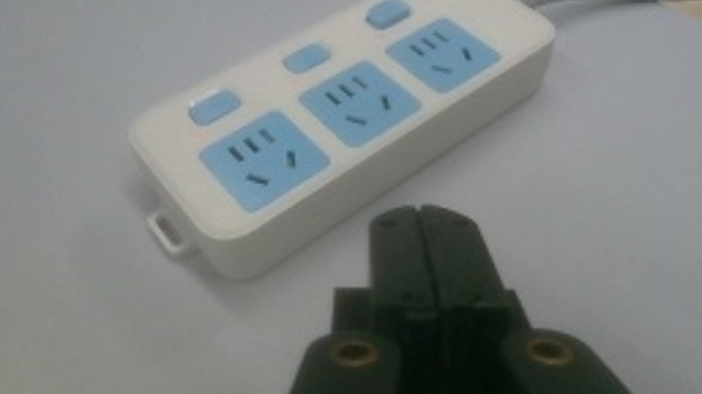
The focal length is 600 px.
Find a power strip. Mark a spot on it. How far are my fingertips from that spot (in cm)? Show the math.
Where the fingertips would meet: pixel (412, 250), depth: about 11.2 cm
Power strip: pixel (340, 140), depth: about 20.9 cm
Ahead = object depth - fingertip depth = 20.9 - 11.2 = 9.7 cm
Right of the fingertips: about -1.8 cm
Down from the fingertips: about -3.3 cm
Straight-line distance = sqrt(ahead^2 + right^2 + down^2) = sqrt(9.7^2 + (-1.8)^2 + (-3.3)^2) = 10.4 cm
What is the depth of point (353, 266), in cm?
21.4
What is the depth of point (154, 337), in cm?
19.9
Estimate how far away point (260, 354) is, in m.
0.195
